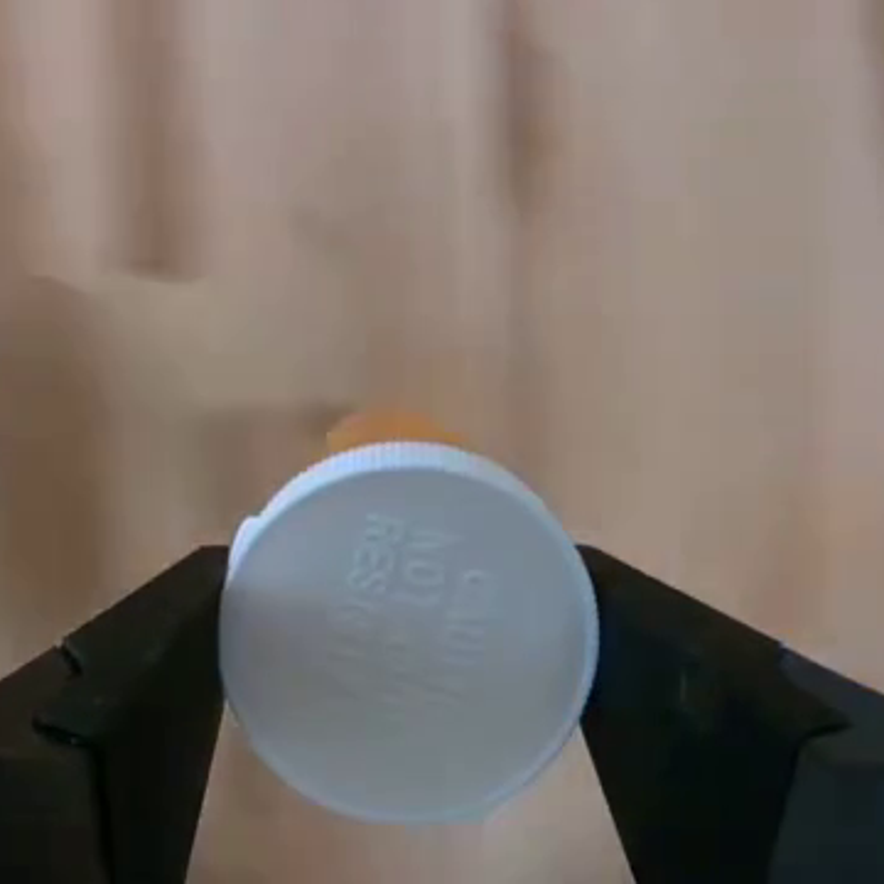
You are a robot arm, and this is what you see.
10 cm: is the white cap wider than that?
No.
What distance is the white cap from the camera at?
9.0 cm.
